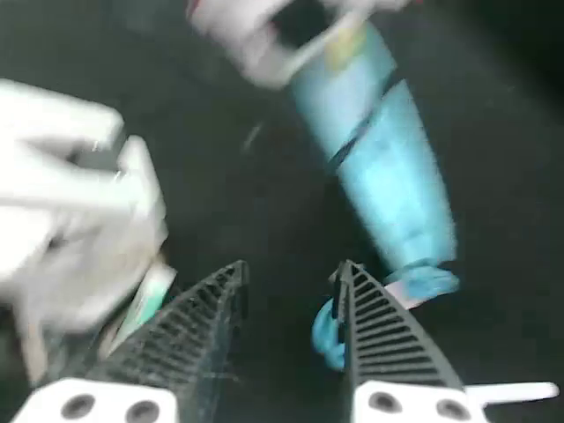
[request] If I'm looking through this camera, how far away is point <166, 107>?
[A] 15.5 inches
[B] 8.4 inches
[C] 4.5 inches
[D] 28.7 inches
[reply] [A] 15.5 inches
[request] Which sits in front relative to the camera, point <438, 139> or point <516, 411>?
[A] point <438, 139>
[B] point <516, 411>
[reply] [B] point <516, 411>
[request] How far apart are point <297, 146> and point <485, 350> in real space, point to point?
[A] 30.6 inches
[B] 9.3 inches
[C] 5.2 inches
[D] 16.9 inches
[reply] [B] 9.3 inches
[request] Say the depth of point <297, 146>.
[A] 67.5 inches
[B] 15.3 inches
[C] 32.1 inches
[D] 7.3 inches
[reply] [B] 15.3 inches
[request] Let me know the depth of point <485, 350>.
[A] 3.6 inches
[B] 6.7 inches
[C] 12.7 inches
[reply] [C] 12.7 inches
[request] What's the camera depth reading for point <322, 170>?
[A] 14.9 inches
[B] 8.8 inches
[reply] [A] 14.9 inches
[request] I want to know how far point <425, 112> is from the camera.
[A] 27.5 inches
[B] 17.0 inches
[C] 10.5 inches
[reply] [B] 17.0 inches
